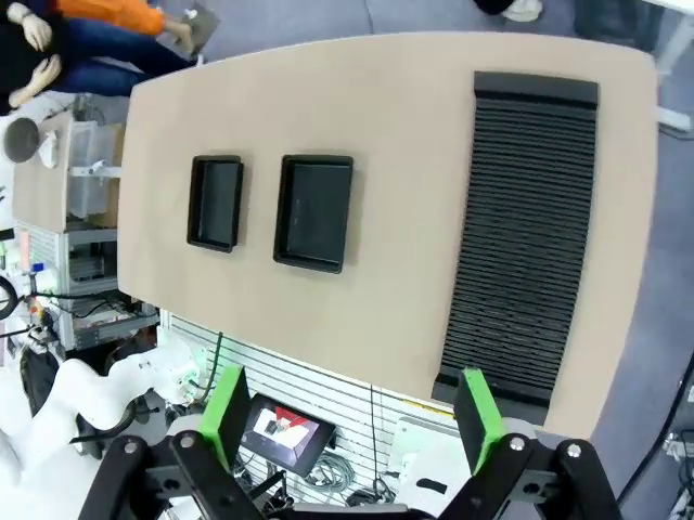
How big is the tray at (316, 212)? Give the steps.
Real size ≈ 19.1 cm
Opposite edges: (307, 268), (318, 155)
Size in the image = √((318 - 307)² + (268 - 155)²) = 114 px
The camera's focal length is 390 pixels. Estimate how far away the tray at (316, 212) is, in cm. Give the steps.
Distance = focal length · real size / size in the image = 390 · 19.1 / 114 = 65.3 cm
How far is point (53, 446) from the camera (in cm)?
70.6
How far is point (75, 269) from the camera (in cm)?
204.5
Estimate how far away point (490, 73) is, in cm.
45.7
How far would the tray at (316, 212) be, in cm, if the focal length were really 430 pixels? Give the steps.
Distance = focal length · real size / size in the image = 430 · 19.1 / 114 = 72.0 cm
